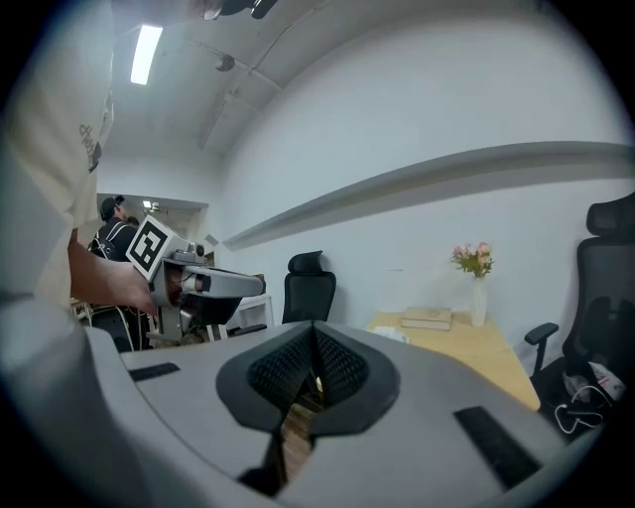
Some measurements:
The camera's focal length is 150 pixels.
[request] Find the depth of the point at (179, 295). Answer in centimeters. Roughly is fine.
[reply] Approx. 16 centimeters.
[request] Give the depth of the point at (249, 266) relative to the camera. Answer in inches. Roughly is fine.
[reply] Approx. 74 inches.
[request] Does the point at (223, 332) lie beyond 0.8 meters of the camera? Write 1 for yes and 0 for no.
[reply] 1
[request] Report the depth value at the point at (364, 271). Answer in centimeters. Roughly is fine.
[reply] Approx. 93 centimeters.
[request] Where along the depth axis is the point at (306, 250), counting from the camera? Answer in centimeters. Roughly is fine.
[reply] Approx. 125 centimeters.
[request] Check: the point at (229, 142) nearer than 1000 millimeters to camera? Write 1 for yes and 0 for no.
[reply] 0
